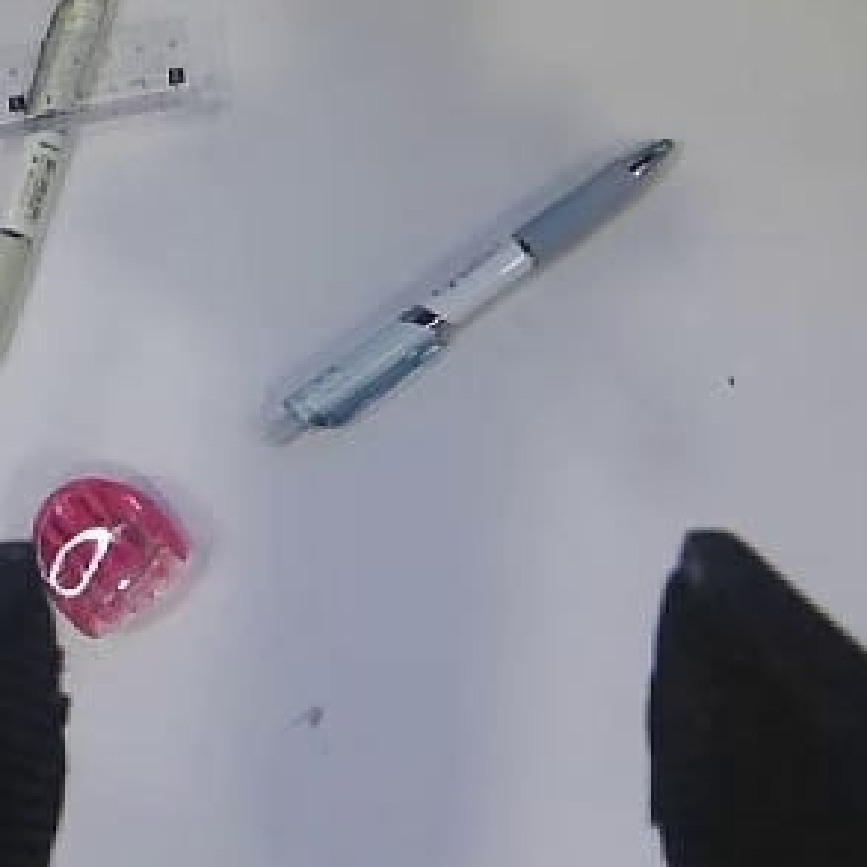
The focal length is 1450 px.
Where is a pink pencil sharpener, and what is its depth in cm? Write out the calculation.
Pixel: (113, 557)
Opposite edges: (60, 486), (150, 607)
Span in the image = √((150 − 60)² + (607 − 486)²) = 151 px
True span ≈ 4.2 cm
Depth = focal length × true span ÷ span in the image = 1450 × 4.2 ÷ 151 = 40.3 cm
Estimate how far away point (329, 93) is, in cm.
45.1
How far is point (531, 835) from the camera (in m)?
0.40
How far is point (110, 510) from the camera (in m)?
0.41
